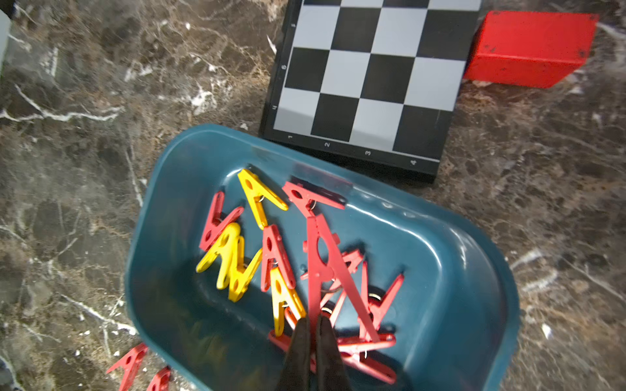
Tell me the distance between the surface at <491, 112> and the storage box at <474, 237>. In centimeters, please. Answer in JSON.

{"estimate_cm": 11.2}

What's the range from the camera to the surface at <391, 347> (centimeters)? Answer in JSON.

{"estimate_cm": 17.8}

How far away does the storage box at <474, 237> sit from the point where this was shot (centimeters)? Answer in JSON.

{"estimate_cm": 11.1}

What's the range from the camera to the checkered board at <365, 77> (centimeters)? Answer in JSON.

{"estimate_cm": 16.5}

